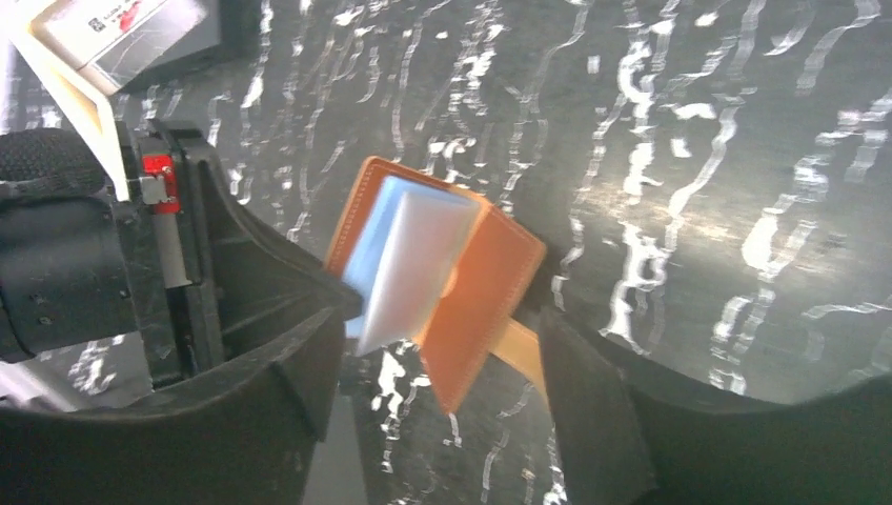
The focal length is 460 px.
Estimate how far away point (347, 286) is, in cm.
23.6
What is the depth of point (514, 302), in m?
0.22
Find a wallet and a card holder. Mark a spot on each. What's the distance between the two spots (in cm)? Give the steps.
Wallet: pixel (438, 258), depth ≈ 25.3 cm
Card holder: pixel (472, 328), depth ≈ 23.6 cm
Gap in the image plane ≈ 4.1 cm
Depth gap = 25.3 - 23.6 = 1.7 cm
Straight-line distance = √(gap in the image plane² + depth gap²) = √(4.1² + 1.7²) = 4.4 cm
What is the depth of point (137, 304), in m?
0.15
